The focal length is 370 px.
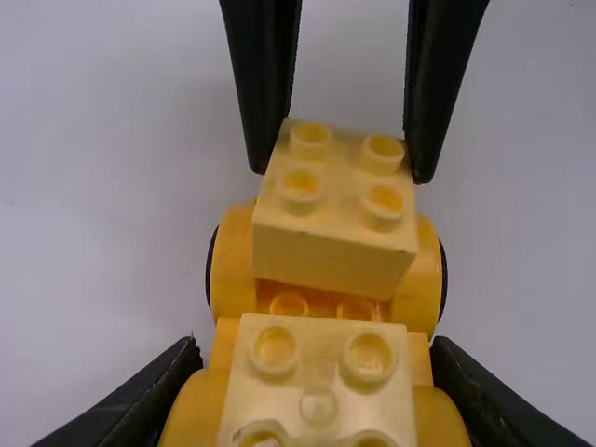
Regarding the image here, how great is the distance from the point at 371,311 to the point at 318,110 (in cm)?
11.9

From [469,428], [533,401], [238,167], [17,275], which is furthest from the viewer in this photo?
[238,167]

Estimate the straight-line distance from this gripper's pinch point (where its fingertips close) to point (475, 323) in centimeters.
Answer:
5.4

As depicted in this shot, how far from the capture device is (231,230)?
0.283 feet

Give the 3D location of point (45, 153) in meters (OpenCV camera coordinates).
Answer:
(-0.112, -0.032, 0.155)

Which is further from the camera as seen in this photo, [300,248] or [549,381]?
[549,381]

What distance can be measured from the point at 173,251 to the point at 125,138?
0.070m

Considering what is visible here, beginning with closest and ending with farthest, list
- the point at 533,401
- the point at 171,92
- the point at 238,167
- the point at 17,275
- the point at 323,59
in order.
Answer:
the point at 533,401, the point at 17,275, the point at 238,167, the point at 171,92, the point at 323,59

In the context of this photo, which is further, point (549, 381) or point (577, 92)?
point (577, 92)

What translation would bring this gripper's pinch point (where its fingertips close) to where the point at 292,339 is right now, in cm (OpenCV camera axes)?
(-0.3, -1.4, -3.0)

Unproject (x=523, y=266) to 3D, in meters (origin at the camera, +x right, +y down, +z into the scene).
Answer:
(0.075, 0.014, 0.124)

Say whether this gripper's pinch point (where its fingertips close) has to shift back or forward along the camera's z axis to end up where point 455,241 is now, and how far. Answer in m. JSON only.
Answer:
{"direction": "forward", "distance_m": 0.035}

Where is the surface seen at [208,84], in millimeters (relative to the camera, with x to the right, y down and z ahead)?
(-51, -74, 188)

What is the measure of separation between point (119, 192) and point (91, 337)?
0.059 m

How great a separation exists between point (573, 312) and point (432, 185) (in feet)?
0.210

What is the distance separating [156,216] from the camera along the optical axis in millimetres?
135

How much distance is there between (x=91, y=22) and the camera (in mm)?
228

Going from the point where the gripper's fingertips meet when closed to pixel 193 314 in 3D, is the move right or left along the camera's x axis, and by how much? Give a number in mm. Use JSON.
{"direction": "left", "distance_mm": 35}

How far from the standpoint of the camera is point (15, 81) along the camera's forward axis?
0.188 meters

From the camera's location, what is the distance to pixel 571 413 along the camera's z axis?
96mm

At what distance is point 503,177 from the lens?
0.492 ft

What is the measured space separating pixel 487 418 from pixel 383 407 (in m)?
0.019

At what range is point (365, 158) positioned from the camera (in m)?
0.079

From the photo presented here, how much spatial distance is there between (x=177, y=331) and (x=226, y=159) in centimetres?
7.5

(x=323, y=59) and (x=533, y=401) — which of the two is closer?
(x=533, y=401)

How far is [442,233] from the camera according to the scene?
132 mm

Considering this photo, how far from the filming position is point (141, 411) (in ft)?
0.207
